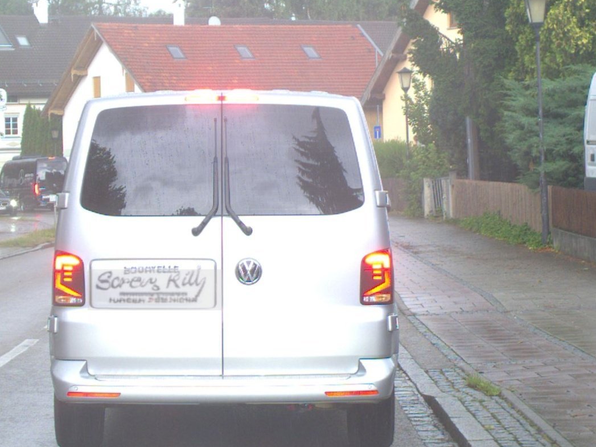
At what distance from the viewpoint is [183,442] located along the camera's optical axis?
980 centimetres

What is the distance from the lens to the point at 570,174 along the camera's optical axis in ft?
109

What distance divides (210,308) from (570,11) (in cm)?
2538

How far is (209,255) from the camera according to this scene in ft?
31.7

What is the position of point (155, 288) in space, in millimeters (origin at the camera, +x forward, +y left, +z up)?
(9872, 722, -328)

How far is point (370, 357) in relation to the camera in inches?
387

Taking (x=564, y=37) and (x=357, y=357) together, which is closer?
(x=357, y=357)

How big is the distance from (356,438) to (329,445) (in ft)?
0.54

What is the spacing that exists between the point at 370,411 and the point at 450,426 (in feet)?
6.90

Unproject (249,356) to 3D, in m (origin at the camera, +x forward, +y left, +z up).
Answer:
(9.80, 0.24, -0.66)

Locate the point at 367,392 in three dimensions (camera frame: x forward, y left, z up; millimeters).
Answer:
(9834, -349, -842)

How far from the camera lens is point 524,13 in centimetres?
3730

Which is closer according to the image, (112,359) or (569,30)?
(112,359)

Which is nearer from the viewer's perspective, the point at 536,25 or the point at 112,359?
the point at 112,359

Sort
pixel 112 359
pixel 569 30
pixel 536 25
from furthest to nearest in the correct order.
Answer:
1. pixel 536 25
2. pixel 569 30
3. pixel 112 359

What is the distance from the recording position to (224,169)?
985 cm

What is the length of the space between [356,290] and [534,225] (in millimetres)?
26894

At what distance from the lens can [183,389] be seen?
32.2 ft

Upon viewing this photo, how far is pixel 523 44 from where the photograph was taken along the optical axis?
38096mm

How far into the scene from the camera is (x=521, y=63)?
125 ft

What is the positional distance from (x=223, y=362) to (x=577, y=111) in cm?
2458

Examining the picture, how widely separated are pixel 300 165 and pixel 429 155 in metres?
51.6

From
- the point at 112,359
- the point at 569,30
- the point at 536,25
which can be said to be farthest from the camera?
the point at 536,25
